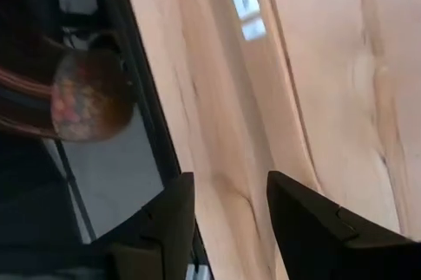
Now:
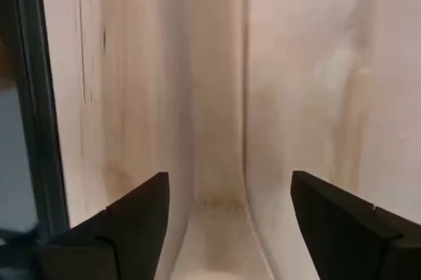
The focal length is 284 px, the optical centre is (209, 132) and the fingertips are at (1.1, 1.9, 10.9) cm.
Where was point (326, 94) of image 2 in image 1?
[359, 91]
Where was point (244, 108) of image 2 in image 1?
[300, 116]
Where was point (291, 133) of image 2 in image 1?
[339, 126]
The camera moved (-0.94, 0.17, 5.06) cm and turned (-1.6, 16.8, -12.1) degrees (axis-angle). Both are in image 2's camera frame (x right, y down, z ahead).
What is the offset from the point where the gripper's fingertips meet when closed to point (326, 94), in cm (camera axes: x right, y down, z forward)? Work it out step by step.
Same point in image 1: (359, 91)
Lens distortion: small
With the camera's turn undone = (359, 91) rotated by (1.6, -16.8, 12.1) degrees = (271, 108)
Parallax in x = 271 - 326 = -55 px
Pixels from centre = 271 - 209 = 62 px
Depth = (focal length × move right - pixels from centre × move ahead) / parallax = (284 × (-0.94) - 62 × 5.06) / (-55) = (-266.96 - 313.72) / (-55) = -580.68 / (-55) = 10.6 cm
Right of the camera = (x - centre x) × depth / focal length = (326 - 209) × 10.6 / 284 = 4.4 cm
Down from the camera = (y - centre y) × depth / focal length = (94 - 132) × 10.6 / 284 = -1.4 cm
Offset = (right, down, depth) - fingertips = (4.4, -1.4, 10.6) - (1.1, 1.9, 10.9) = (3.3, -3.3, -0.3) cm
Between the fingers? no
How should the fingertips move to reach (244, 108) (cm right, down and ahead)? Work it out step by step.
Same point in image 1: (300, 116)
Lens distortion: small
With the camera's turn undone = (300, 116) rotated by (1.6, -16.8, 12.1) degrees = (216, 119)
Parallax in x = 216 - 244 = -28 px
Pixels from centre = 216 - 209 = 7 px
Depth = (focal length × move right - pixels from centre × move ahead) / parallax = (284 × (-0.94) - 7 × 5.06) / (-28) = (-266.96 - 35.42) / (-28) = -302.38 / (-28) = 10.8 cm
Right of the camera = (x - centre x) × depth / focal length = (244 - 209) × 10.8 / 284 = 1.3 cm
Down from the camera = (y - centre y) × depth / focal length = (108 - 132) × 10.8 / 284 = -0.9 cm
Offset = (right, down, depth) - fingertips = (1.3, -0.9, 10.8) - (1.1, 1.9, 10.9) = (0.2, -2.8, -0.1) cm
Between the fingers? no
